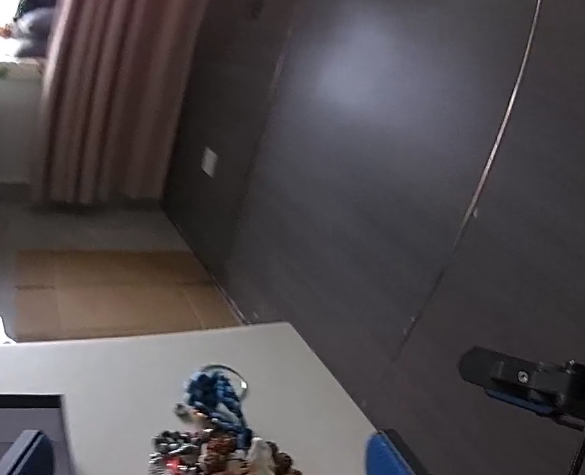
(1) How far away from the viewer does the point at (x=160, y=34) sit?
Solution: ~1.5m.
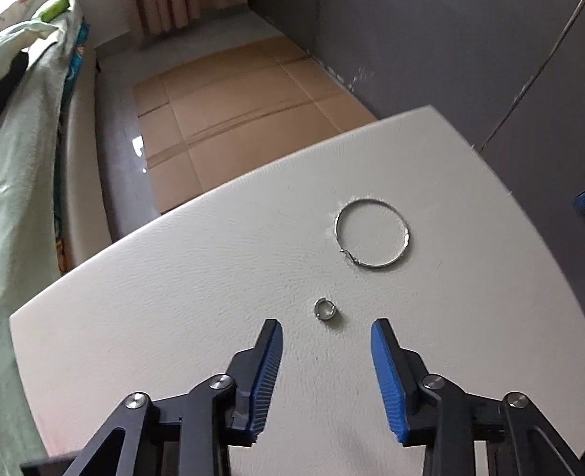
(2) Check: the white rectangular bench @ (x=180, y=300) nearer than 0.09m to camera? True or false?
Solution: False.
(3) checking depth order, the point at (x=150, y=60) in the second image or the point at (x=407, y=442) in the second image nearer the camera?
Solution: The point at (x=407, y=442) in the second image.
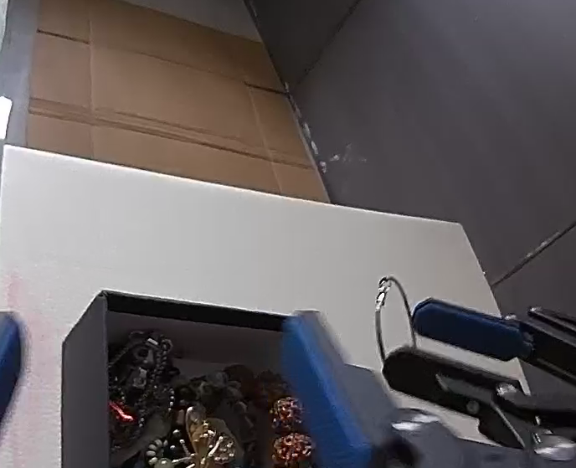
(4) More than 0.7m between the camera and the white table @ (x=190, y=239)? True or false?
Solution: False.
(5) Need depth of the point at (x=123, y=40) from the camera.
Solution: ~1.1m.
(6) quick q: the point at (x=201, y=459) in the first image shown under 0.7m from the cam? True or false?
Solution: True.
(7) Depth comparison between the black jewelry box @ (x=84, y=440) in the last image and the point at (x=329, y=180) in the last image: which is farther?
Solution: The point at (x=329, y=180) in the last image.
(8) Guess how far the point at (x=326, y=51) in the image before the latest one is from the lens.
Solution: ~0.9m.
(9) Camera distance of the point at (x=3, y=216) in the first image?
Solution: ~1.4m.
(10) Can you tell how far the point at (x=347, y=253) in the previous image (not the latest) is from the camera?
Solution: ~0.2m.
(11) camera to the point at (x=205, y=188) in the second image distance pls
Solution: ~0.7m.
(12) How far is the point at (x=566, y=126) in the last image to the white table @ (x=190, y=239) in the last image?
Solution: ~0.7m.
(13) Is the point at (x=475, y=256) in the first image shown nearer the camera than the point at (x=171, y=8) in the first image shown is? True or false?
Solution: True.
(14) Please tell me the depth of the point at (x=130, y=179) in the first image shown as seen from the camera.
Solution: ~1.7m.
